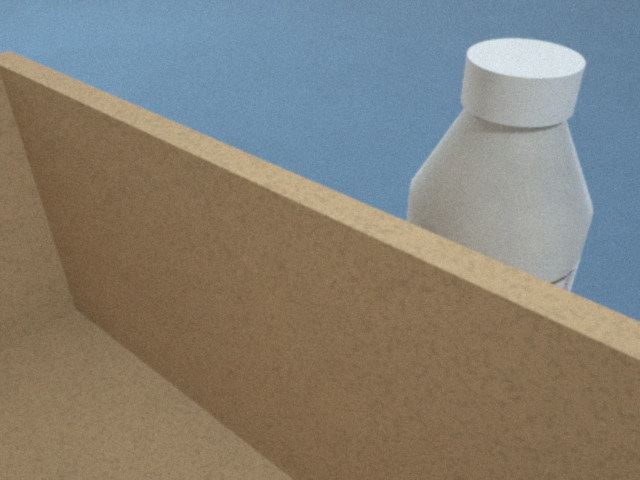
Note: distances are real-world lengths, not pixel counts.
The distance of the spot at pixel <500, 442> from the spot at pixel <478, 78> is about 89 mm.
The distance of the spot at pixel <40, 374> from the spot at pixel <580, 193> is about 217 mm.
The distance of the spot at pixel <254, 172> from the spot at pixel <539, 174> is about 75 mm.
